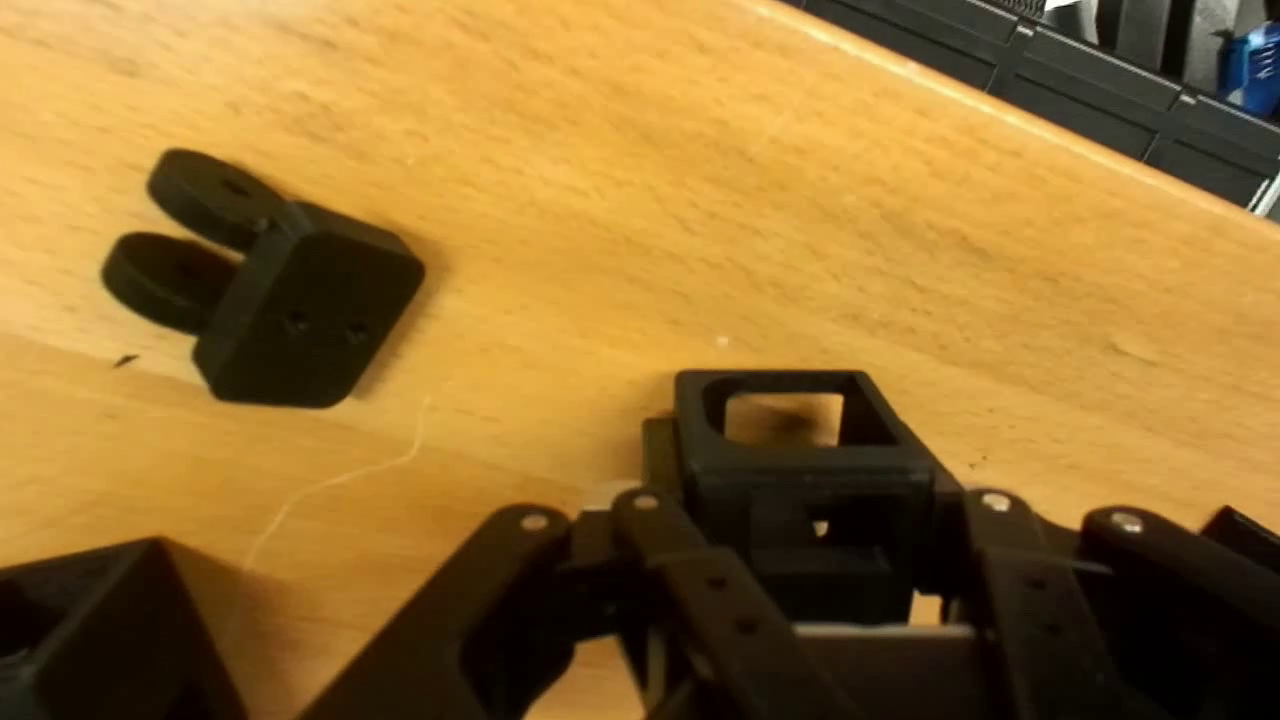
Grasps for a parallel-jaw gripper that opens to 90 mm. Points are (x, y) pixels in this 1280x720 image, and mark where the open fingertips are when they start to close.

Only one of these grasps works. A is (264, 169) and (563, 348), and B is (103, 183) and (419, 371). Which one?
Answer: B

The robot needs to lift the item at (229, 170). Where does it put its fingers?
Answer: [[97, 166], [434, 366]]

